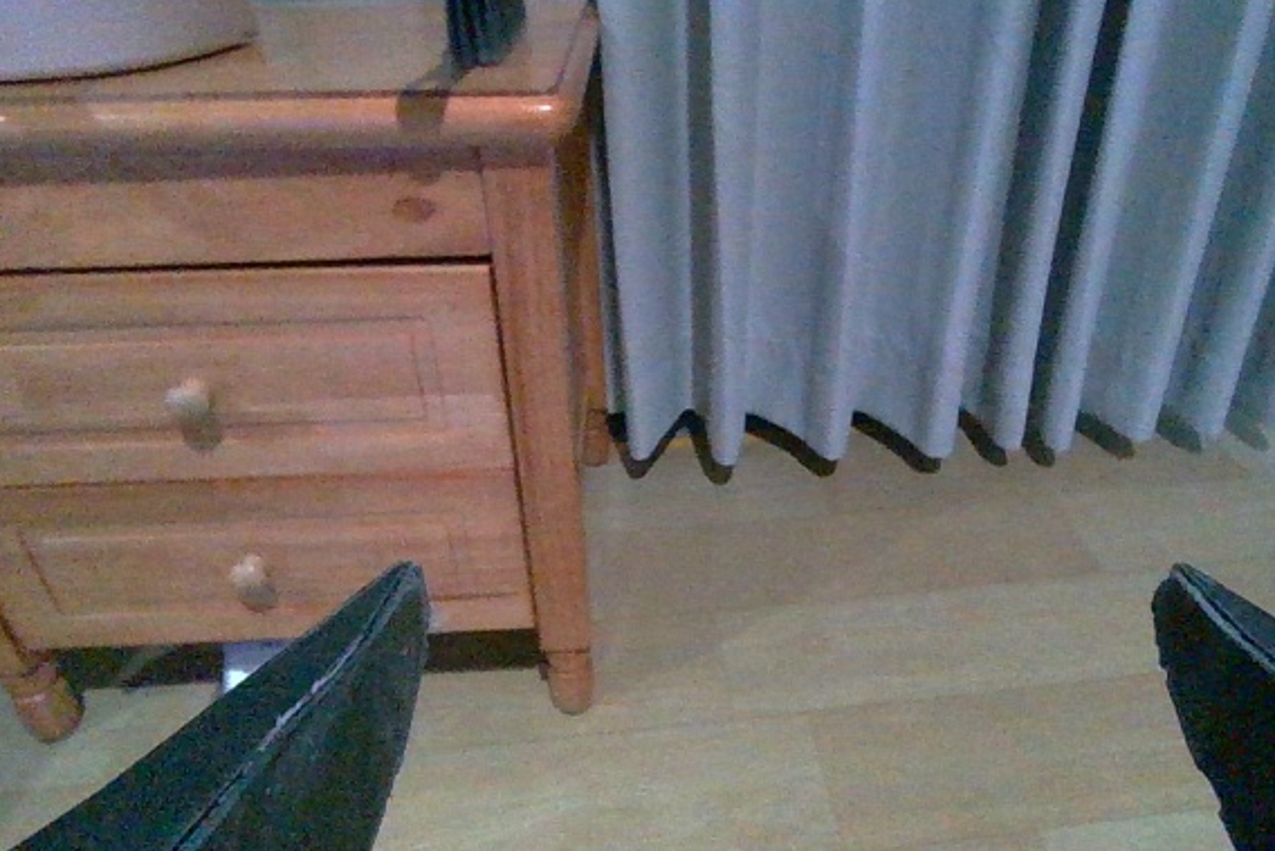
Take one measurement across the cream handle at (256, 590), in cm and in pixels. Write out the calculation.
Actual size ≈ 3.9 cm
Endpoints: (241, 560), (266, 610)
Size in pixels = √((266 − 241)² + (610 − 560)²) = 56 px
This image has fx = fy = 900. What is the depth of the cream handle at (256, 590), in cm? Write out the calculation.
Distance = focal length × actual size ÷ size in pixels = 900 × 3.9 ÷ 56 = 62.7 cm
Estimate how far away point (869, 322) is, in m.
0.927
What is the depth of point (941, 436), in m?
0.952
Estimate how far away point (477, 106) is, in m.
0.469
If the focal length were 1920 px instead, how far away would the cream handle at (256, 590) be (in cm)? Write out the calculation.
Distance = focal length × actual size ÷ size in pixels = 1920 × 3.9 ÷ 56 = 133.7 cm
